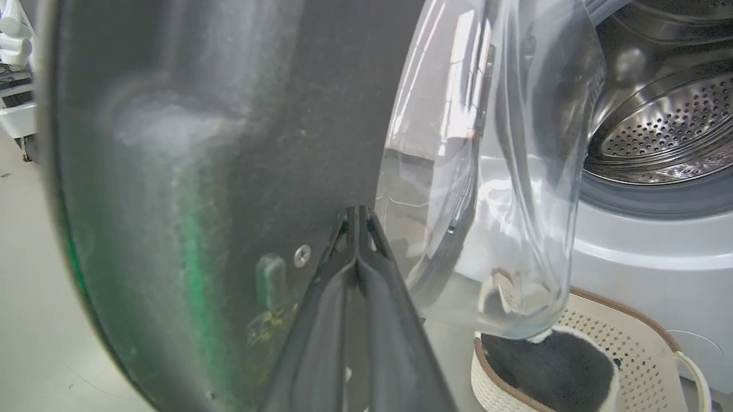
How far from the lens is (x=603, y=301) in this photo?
0.47m

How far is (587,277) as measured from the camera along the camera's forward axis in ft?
1.57

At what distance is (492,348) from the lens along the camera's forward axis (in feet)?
1.68

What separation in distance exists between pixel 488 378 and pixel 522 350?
9.4cm

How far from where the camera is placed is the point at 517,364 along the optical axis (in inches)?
18.78

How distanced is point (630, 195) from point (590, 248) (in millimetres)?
105

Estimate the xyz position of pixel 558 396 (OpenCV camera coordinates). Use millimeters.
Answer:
(300, 304, 410)

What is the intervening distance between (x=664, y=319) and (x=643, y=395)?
12.9 cm

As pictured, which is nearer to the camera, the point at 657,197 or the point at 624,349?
the point at 657,197

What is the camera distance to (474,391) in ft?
1.64

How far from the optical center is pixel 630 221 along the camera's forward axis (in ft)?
1.36

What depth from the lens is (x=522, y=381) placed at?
1.520 feet

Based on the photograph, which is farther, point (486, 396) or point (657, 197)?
point (486, 396)

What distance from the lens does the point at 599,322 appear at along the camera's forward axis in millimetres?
485

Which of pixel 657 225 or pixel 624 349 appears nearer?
pixel 657 225

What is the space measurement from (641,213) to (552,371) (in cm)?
28.1

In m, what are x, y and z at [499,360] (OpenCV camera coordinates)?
(0.251, 0.299, 0.506)
